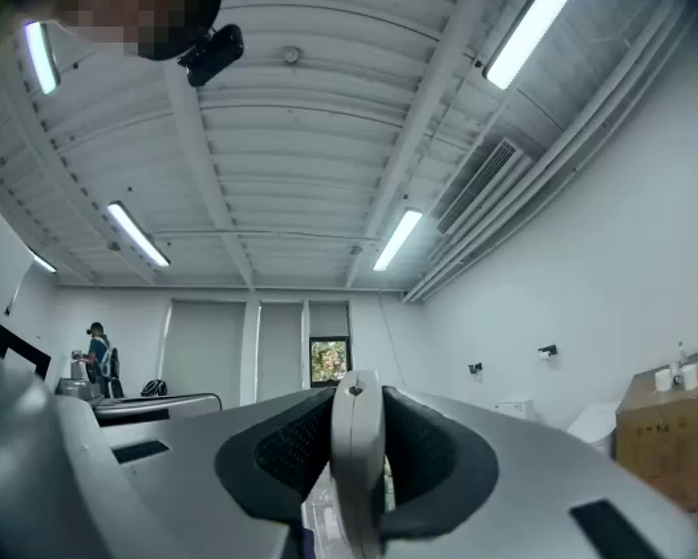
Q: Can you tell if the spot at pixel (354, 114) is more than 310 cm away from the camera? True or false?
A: false
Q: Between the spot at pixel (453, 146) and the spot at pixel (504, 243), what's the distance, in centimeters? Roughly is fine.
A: 159
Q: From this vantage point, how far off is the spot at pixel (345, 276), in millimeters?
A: 4143
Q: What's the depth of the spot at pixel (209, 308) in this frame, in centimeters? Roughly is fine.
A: 378
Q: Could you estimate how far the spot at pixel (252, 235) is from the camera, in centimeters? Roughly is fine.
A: 285
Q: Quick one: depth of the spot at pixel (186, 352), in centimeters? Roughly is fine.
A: 329
